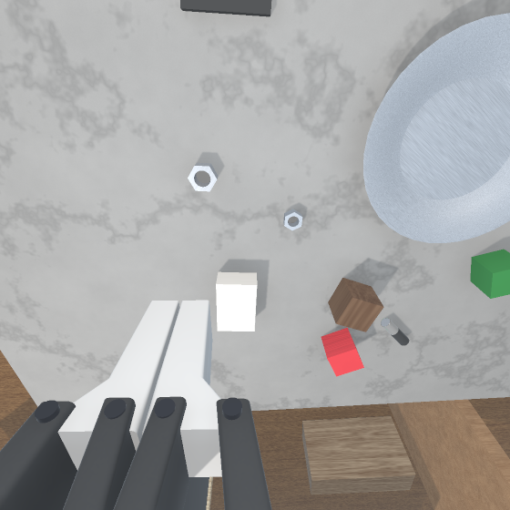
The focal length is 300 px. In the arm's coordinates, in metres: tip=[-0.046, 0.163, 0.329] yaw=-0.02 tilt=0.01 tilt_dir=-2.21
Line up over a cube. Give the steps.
Cube: pixel (354, 305)
Where the gripper would land: (225, 170)
Error right in the image: about 0.147 m
Error up in the image: about -0.144 m
Image right, in the arm's axes = (cos(yaw), sin(yaw)) = (cos(-0.02), sin(-0.02)) = (1.000, -0.020)
Image up, in the arm's axes = (-sin(yaw), cos(yaw)) = (0.020, 1.000)
Move = error right * image right + error up * image up = 0.147 * (1.000, -0.020) + (-0.144) * (0.020, 1.000) = (0.144, -0.147) m
New position = tip + move = (-0.046, 0.163) + (0.144, -0.147) = (0.098, 0.016) m
Length of the move = sqrt(0.144^2 + (-0.147)^2) = 0.206 m
Already lined up (within 0.02 m)? 0.206 >= 0.02, so no
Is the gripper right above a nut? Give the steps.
Nut: pixel (198, 184)
Where the gripper would land: (225, 170)
Error right in the image: about -0.028 m
Error up in the image: about -0.013 m
Image right, in the arm's axes = (cos(yaw), sin(yaw)) = (cos(-0.02), sin(-0.02)) = (1.000, -0.020)
Image up, in the arm's axes = (-sin(yaw), cos(yaw)) = (0.020, 1.000)
Move = error right * image right + error up * image up = -0.028 * (1.000, -0.020) + (-0.013) * (0.020, 1.000) = (-0.028, -0.012) m
New position = tip + move = (-0.046, 0.163) + (-0.028, -0.012) = (-0.074, 0.151) m
Length of the move = sqrt((-0.028)^2 + (-0.012)^2) = 0.030 m
Lined up (within 0.02 m)? 0.030 >= 0.02, so no
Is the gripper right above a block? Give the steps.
Block: pixel (236, 301)
Where the gripper would land: (225, 170)
Error right in the image: about 0.009 m
Error up in the image: about -0.150 m
Image right, in the arm's axes = (cos(yaw), sin(yaw)) = (cos(-0.02), sin(-0.02)) = (1.000, -0.020)
Image up, in the arm's axes = (-sin(yaw), cos(yaw)) = (0.020, 1.000)
Move = error right * image right + error up * image up = 0.009 * (1.000, -0.020) + (-0.150) * (0.020, 1.000) = (0.006, -0.150) m
New position = tip + move = (-0.046, 0.163) + (0.006, -0.150) = (-0.040, 0.013) m
Length of the move = sqrt(0.006^2 + (-0.150)^2) = 0.150 m
Lined up (within 0.02 m)? 0.150 >= 0.02, so no
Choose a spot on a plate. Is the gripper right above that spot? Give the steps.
Plate: pixel (445, 138)
Where the gripper would land: (225, 170)
Error right in the image: about 0.218 m
Error up in the image: about 0.033 m
Image right, in the arm's axes = (cos(yaw), sin(yaw)) = (cos(-0.02), sin(-0.02)) = (1.000, -0.020)
Image up, in the arm's axes = (-sin(yaw), cos(yaw)) = (0.020, 1.000)
Move = error right * image right + error up * image up = 0.218 * (1.000, -0.020) + 0.033 * (0.020, 1.000) = (0.219, 0.029) m
New position = tip + move = (-0.046, 0.163) + (0.219, 0.029) = (0.173, 0.192) m
Length of the move = sqrt(0.219^2 + 0.029^2) = 0.221 m
Lined up (within 0.02 m)? 0.221 >= 0.02, so no
